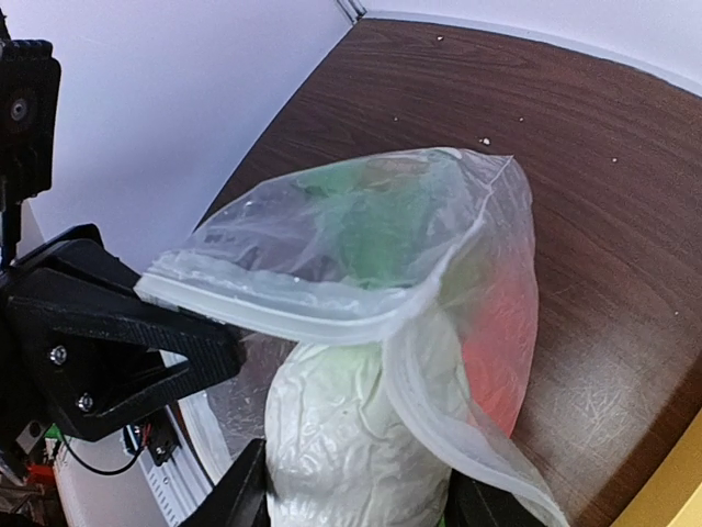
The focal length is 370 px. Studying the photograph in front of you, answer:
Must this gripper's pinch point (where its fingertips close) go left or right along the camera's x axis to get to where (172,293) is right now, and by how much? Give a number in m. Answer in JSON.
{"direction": "left", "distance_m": 0.055}

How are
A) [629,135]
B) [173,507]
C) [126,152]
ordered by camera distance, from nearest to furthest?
[629,135] → [173,507] → [126,152]

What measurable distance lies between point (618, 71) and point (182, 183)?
2.171ft

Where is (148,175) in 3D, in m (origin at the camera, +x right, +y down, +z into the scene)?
(-0.344, -0.142, 0.541)

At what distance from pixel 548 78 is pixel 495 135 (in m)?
0.105

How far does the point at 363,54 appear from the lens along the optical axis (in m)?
0.528

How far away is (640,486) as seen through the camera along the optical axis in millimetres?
192

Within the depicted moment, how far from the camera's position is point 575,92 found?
12.99 inches

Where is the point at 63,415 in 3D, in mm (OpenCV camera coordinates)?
(-106, 56, 98)

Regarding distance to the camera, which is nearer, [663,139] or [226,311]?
[226,311]

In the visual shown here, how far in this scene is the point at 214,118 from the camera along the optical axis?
56.9cm

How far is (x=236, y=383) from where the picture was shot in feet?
0.390

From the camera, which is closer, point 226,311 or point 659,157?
point 226,311

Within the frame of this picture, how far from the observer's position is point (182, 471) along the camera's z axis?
42.0cm

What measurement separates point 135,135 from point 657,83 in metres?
0.710

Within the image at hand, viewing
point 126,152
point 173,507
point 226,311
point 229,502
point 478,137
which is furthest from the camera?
point 126,152

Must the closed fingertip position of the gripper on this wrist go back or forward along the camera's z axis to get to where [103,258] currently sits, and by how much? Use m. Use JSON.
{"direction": "forward", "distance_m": 0.021}

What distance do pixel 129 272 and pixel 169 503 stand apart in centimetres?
49.7

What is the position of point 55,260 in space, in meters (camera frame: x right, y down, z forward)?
(-0.108, 0.000, 0.103)

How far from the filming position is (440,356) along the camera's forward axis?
0.082 meters

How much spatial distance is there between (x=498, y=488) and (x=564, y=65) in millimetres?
449

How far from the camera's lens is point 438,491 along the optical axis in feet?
0.240

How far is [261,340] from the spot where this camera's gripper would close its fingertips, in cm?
4.8

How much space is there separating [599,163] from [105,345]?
39.4 centimetres

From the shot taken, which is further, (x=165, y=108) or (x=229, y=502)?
(x=165, y=108)

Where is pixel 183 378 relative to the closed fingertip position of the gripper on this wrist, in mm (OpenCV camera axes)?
(-56, -18, 12)

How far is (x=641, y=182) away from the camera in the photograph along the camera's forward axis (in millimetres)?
269
